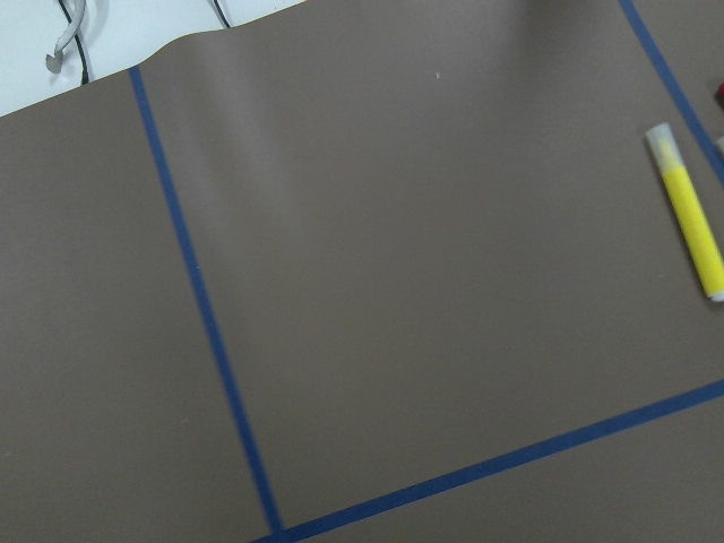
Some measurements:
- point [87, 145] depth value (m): 0.446
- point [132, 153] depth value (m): 0.440
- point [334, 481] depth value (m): 0.371
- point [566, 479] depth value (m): 0.354
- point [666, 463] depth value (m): 0.349
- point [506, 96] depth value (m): 0.413
